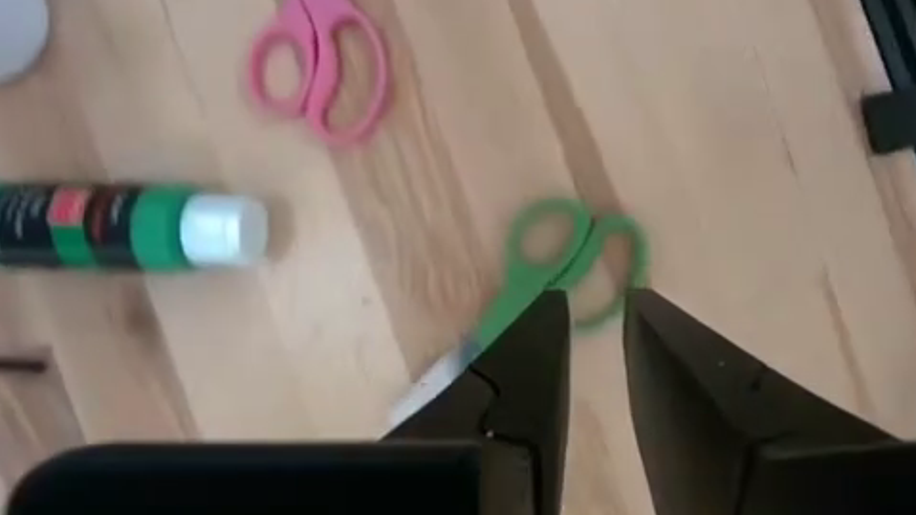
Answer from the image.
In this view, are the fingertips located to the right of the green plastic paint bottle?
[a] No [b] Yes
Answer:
[b]
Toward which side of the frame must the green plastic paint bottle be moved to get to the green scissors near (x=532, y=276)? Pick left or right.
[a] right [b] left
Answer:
[a]
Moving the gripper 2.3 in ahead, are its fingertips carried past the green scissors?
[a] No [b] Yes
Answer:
[a]
